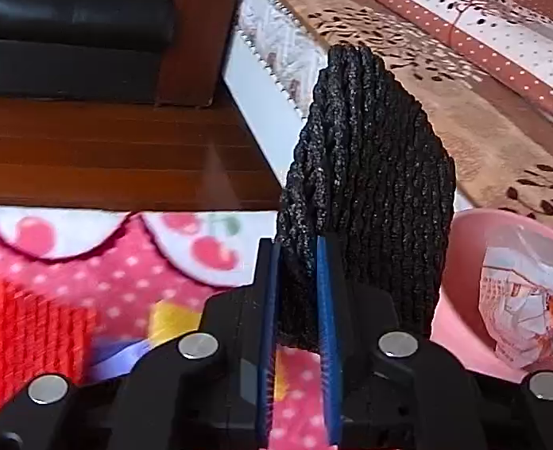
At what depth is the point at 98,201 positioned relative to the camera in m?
1.09

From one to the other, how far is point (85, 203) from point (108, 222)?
794 millimetres

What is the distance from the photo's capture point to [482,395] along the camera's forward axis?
79 millimetres

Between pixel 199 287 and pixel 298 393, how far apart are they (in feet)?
0.33

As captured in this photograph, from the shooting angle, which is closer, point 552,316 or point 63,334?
point 552,316

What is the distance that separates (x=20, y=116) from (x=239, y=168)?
0.64 metres

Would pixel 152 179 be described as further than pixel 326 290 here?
Yes

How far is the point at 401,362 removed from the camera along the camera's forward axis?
0.08 m

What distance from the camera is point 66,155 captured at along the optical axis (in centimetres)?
116.3

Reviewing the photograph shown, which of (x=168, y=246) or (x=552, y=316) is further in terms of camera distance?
(x=168, y=246)

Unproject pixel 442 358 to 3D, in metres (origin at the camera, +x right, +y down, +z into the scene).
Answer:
(0.028, 0.024, 0.080)

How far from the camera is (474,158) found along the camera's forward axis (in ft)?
1.99

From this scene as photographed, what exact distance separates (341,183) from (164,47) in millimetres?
1278

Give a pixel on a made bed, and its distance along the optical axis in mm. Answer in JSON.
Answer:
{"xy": [533, 46], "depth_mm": 743}

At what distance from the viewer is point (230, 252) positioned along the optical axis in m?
0.36

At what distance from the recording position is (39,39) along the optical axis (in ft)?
3.68

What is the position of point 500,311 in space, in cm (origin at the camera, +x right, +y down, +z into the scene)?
(9.6, 4.1, 19.7)

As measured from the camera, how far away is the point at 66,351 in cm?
22.9
